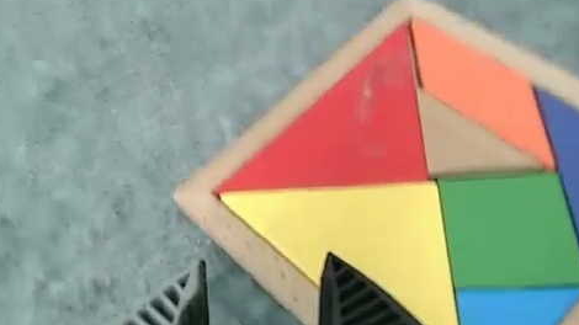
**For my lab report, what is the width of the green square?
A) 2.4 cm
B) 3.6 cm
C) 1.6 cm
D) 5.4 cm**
B)

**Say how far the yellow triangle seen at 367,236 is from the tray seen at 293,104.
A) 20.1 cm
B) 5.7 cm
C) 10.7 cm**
B)

